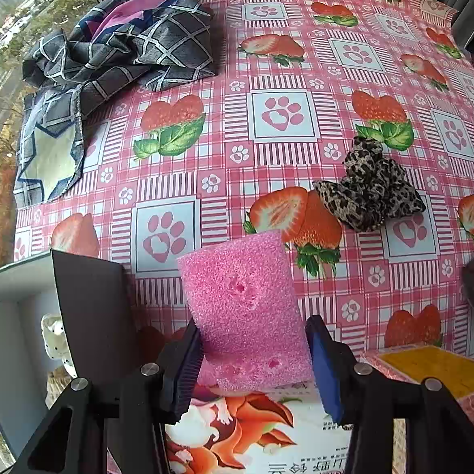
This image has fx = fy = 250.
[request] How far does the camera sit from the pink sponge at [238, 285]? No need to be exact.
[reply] About 11 cm.
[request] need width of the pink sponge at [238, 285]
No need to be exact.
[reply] My estimate is 5 cm.
